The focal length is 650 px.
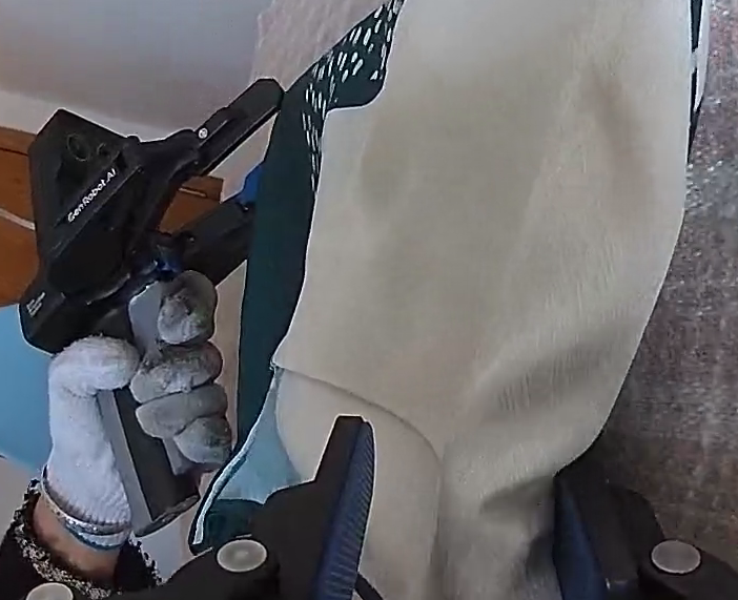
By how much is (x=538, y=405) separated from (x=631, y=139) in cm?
4.7

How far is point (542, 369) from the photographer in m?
0.103

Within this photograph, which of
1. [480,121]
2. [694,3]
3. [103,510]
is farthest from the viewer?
[103,510]

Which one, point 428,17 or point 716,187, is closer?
point 716,187

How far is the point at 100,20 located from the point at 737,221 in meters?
1.285

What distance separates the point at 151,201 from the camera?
0.274 metres

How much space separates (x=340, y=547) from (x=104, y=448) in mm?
266

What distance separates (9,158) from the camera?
1.629 m

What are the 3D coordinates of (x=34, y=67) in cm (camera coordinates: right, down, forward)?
(-86.8, -56.7, 141.0)

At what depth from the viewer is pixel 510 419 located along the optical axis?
106 mm

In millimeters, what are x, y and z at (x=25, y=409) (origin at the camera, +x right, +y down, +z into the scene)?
(-682, 219, 1137)

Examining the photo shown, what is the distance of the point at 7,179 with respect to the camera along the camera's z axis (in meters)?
1.605

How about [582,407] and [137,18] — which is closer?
[582,407]

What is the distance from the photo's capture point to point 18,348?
1.169m

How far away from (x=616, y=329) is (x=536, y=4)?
7.5cm

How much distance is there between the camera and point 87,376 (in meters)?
0.291

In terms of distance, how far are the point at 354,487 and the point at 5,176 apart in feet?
6.111

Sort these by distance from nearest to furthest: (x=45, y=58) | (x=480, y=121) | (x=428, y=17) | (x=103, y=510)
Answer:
(x=480, y=121)
(x=428, y=17)
(x=103, y=510)
(x=45, y=58)

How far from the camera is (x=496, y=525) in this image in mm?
102

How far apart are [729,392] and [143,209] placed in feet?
0.813

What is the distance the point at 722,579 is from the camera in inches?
2.64

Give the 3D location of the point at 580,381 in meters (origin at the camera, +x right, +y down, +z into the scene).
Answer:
(0.034, 0.014, 0.101)

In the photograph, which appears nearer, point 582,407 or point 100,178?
point 582,407
